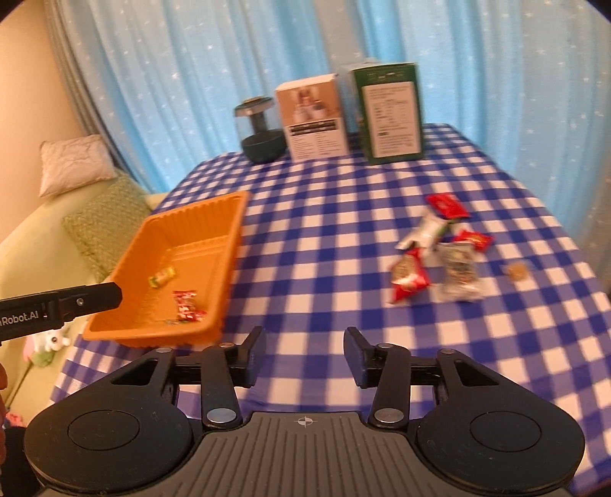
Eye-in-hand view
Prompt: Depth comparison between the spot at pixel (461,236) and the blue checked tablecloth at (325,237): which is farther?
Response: The blue checked tablecloth at (325,237)

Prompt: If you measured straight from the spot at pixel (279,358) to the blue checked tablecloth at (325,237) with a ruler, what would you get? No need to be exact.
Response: Approx. 20 cm

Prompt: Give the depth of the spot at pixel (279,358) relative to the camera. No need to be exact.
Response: Approx. 29 cm

